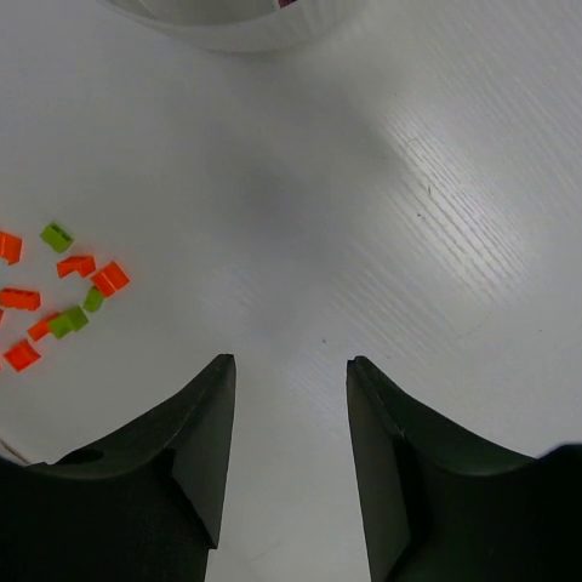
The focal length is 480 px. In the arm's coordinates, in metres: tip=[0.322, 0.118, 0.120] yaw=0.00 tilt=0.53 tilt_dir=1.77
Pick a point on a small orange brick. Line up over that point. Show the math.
Small orange brick: pixel (21, 354)
Spot straight below the gripper: (319, 256)
Offset right in the image ~ -0.199 m
Offset up in the image ~ -0.072 m
Image right, in the arm's axes = (cos(yaw), sin(yaw)) = (cos(0.00), sin(0.00)) = (1.000, 0.000)
Image up, in the arm's axes = (-sin(yaw), cos(yaw)) = (0.000, 1.000)
Move = offset right * image right + offset up * image up = -0.199 * (1.000, 0.000) + (-0.072) * (0.000, 1.000) = (-0.199, -0.072) m
New position = tip + move = (0.322, 0.118) + (-0.199, -0.072) = (0.123, 0.046) m
Distance to move = sqrt((-0.199)**2 + (-0.072)**2) = 0.212 m
Lined up to begin with (within 0.02 m)? 0.212 >= 0.02, so no
